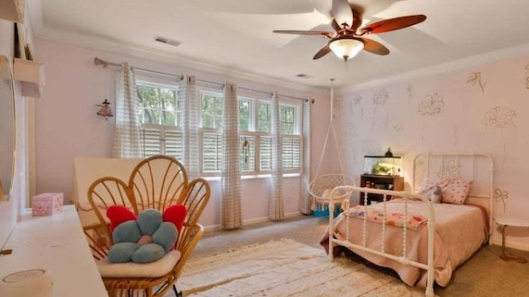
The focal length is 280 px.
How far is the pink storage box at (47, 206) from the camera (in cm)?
179.9
